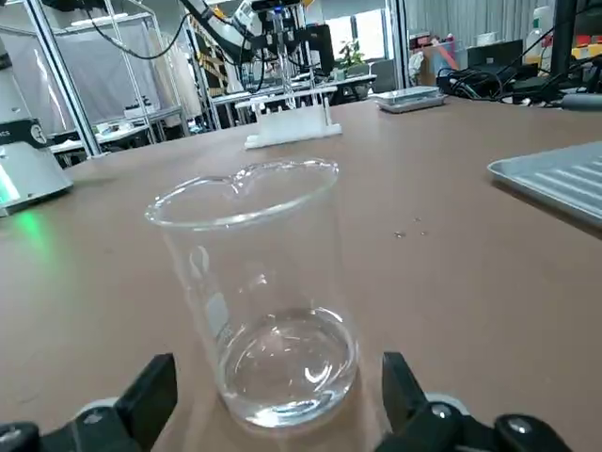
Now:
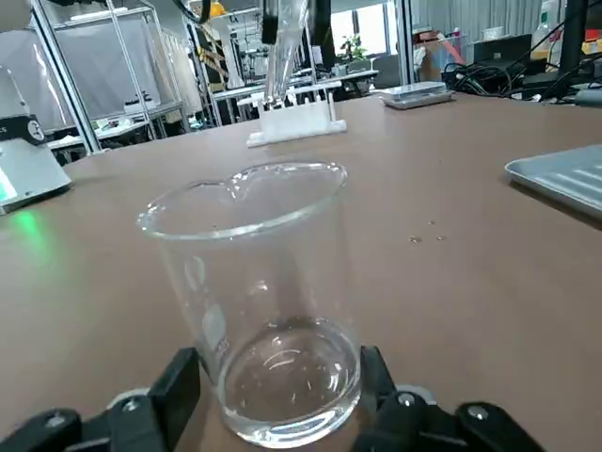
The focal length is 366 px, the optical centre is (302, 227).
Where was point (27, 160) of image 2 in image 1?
[30, 163]
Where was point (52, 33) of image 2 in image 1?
[53, 38]
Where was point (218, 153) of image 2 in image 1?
[216, 156]
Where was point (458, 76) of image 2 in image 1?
[452, 81]
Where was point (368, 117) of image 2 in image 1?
[363, 120]
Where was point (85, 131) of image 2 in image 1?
[85, 135]
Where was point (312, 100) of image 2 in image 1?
[310, 104]
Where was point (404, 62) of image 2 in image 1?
[400, 67]
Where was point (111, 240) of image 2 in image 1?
[112, 238]
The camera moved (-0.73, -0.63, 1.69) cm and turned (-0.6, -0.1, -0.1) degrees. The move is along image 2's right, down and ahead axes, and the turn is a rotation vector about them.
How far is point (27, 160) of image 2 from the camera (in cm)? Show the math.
Same point in image 1: (30, 163)
Lens distortion: small
Without the rotation = (30, 163) rotated by (0.6, 0.1, 0.1) degrees = (31, 159)
Disparity in x = 31 - 27 = 4 px, too small to triangulate
Estimated depth ≈ 64.4 cm
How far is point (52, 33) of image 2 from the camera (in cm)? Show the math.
Same point in image 1: (53, 38)
Lens distortion: small
Without the rotation = (53, 38) rotated by (0.6, 0.1, 0.1) degrees = (53, 33)
Disparity in x = 53 - 52 = 1 px, too small to triangulate
Estimated depth ≈ 115.0 cm
